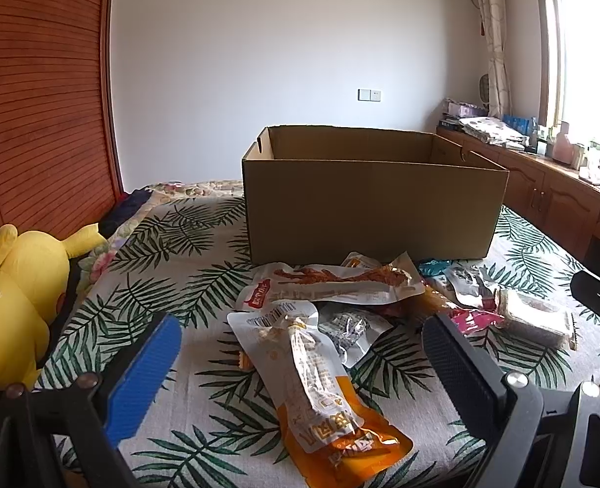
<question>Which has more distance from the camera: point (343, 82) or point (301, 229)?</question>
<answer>Point (343, 82).</answer>
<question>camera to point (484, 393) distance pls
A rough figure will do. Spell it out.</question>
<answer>Six centimetres.</answer>
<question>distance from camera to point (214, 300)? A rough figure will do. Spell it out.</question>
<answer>Twenty-nine centimetres.</answer>
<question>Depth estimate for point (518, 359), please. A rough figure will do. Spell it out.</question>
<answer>Twenty centimetres.</answer>
